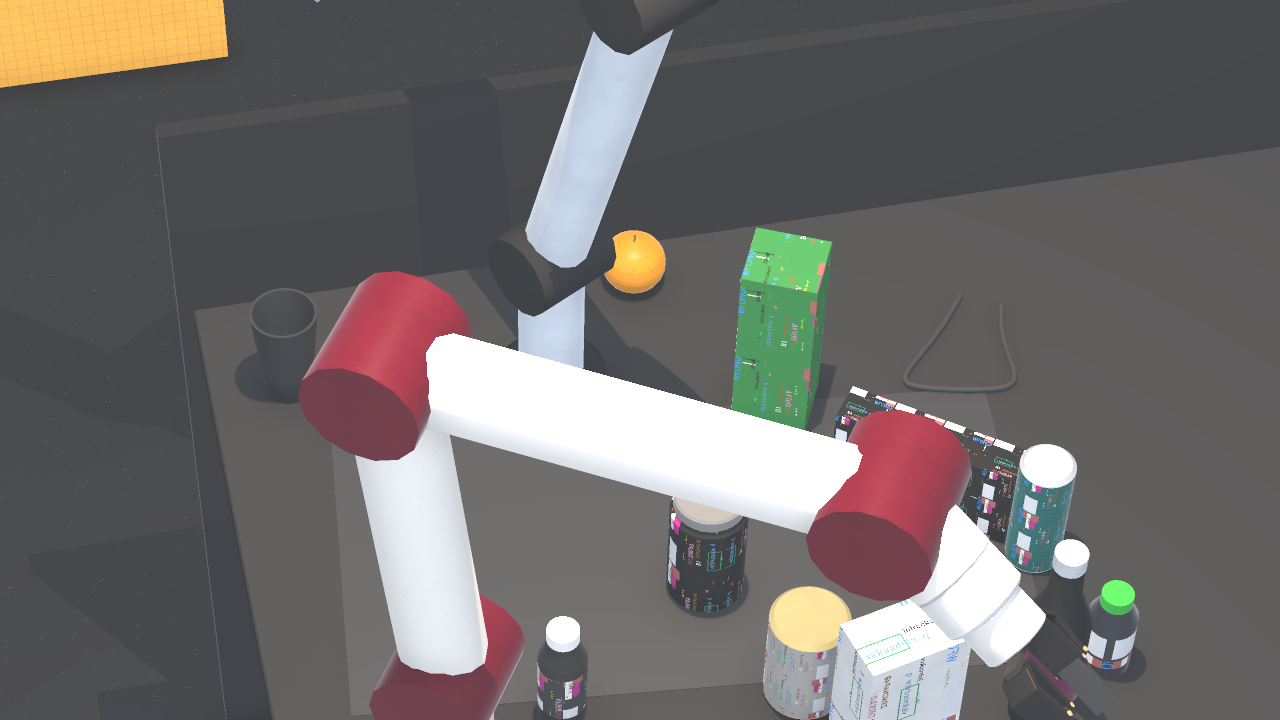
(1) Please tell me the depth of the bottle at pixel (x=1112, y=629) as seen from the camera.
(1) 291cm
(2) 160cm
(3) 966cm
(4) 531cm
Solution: 1
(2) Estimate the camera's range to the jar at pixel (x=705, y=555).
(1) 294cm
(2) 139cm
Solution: 1
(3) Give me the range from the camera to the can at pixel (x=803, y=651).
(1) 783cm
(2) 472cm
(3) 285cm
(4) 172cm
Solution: 3
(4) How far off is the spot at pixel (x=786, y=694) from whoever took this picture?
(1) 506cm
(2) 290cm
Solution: 2
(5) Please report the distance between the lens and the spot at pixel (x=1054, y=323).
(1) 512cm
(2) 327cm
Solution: 2
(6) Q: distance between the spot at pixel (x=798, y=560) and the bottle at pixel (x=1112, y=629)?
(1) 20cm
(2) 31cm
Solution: 2
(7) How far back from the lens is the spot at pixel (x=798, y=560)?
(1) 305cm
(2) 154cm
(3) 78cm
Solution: 1
